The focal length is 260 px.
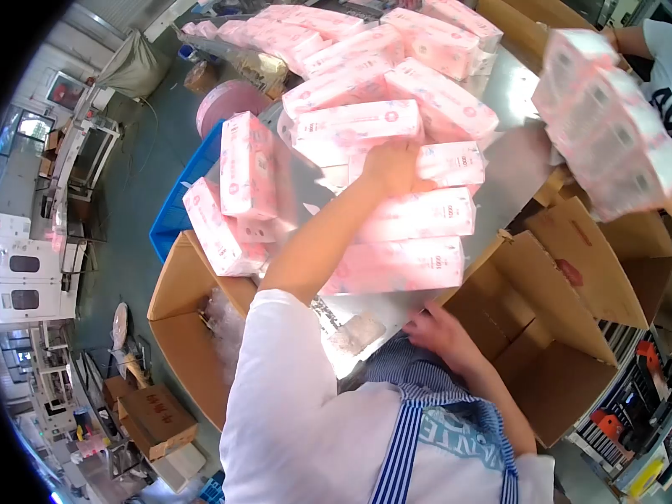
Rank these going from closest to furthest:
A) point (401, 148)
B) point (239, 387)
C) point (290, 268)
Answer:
point (239, 387)
point (290, 268)
point (401, 148)

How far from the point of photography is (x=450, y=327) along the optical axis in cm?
35.4

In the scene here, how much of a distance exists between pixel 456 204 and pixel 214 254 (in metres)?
0.497

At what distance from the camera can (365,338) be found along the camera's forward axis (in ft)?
1.815

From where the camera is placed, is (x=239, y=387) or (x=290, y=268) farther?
(x=290, y=268)

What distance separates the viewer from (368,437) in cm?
19.4

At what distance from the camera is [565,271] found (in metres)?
0.516

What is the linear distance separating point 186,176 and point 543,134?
59.01 inches

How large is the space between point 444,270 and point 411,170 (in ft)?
0.570

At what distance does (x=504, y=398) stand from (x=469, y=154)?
41.9 centimetres

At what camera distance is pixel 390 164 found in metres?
0.378

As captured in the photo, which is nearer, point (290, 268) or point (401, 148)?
point (290, 268)

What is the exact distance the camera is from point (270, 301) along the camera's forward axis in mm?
268

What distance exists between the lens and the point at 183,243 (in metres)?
0.605

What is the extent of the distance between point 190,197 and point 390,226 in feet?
1.594

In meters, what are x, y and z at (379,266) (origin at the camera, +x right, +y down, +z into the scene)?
(0.073, 0.024, 0.429)

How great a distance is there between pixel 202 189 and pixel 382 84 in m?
0.483

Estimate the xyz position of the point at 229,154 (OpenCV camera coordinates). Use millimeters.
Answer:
(-255, -227, 539)

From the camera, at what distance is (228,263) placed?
518 millimetres

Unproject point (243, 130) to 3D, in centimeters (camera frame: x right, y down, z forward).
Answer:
(-22.4, -28.3, 53.5)

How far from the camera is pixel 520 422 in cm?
25.3

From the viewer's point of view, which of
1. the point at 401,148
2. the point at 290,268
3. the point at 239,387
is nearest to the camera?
the point at 239,387

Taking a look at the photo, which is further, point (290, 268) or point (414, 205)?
point (414, 205)
